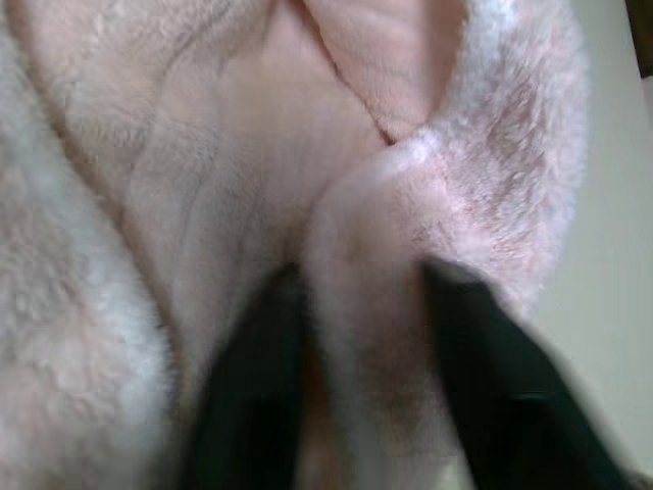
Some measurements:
Operator: Which sits further from the lens, point (281, 340) or point (372, 295)? Reply in plain English.
Robot: Of point (372, 295) and point (281, 340), the camera is farther from point (372, 295).
Operator: In this photo, does the towel located at (366, 203) lie less than 4.6cm from the point the shot was taken from? Reply YES or NO.
Robot: NO
Operator: What's the depth of point (280, 236) in this frame? Reply in plain English.
Robot: Point (280, 236) has a depth from the camera of 9.2cm.
Operator: the depth at point (439, 276)? Reply in plain English.
Robot: From where the picture was taken, point (439, 276) is about 8.5cm away.
Operator: depth from camera for point (174, 35)
Reply in plain English.
Robot: Along the camera's viewing axis, point (174, 35) is 8.4cm out.
Operator: I'd like to know the distance between the towel located at (366, 203) and point (174, 35). Reply in plain English.
Robot: The Euclidean distance from the towel located at (366, 203) to point (174, 35) measures 5.6cm.
